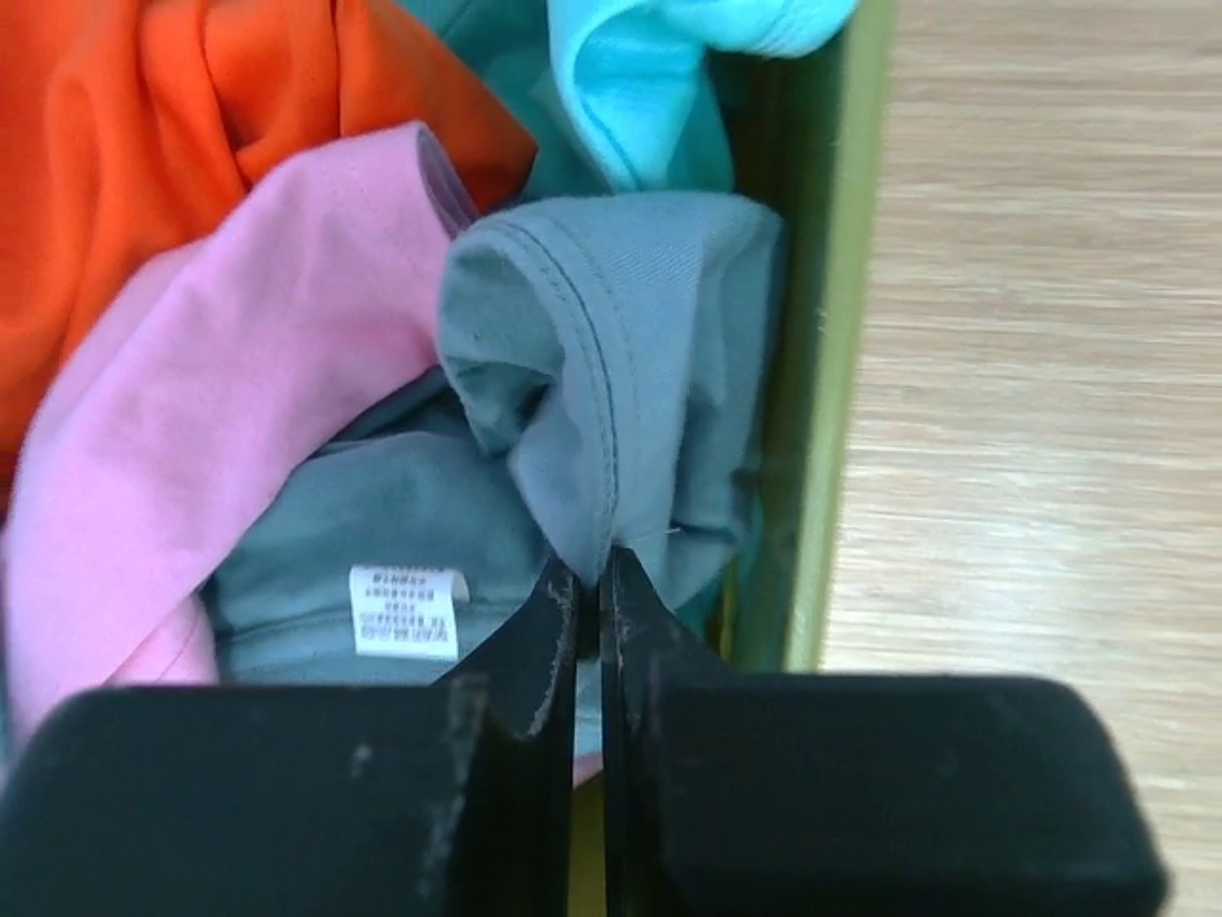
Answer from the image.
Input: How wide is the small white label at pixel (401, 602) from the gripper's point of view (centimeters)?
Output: Roughly 2.4 cm
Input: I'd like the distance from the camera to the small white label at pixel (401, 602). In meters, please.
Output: Roughly 0.166 m
